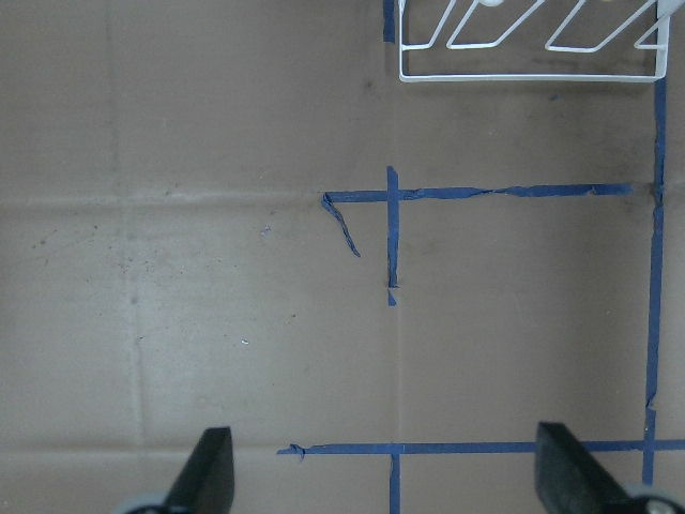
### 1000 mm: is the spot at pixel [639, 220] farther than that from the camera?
no

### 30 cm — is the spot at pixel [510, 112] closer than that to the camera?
no

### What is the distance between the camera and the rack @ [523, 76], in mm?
440 mm

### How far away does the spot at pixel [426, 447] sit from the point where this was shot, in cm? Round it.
48 cm

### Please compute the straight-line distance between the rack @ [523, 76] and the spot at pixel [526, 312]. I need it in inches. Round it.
8 in

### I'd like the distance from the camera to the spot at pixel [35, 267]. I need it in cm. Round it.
47 cm

